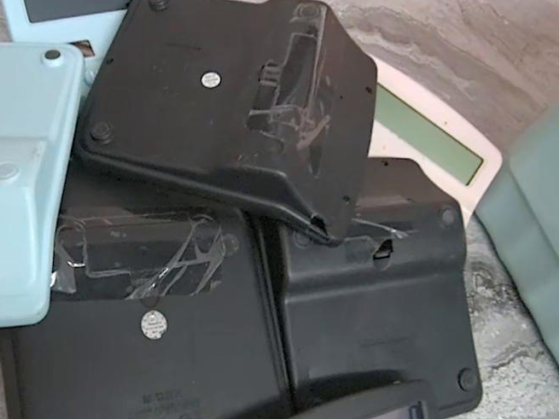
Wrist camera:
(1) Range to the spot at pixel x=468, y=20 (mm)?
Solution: 535
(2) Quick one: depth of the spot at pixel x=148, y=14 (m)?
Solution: 0.320
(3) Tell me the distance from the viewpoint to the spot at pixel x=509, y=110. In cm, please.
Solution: 49.7
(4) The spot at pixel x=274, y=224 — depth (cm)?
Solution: 28.8
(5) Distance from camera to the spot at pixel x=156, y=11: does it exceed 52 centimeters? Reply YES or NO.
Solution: NO
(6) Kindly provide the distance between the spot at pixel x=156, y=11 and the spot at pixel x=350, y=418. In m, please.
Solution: 0.221
